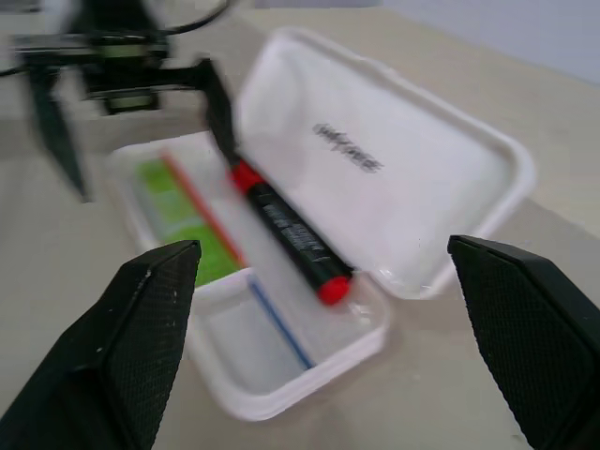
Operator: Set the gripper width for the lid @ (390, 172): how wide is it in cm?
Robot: 9.5 cm.
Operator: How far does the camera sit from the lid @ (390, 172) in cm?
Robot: 19.9 cm.
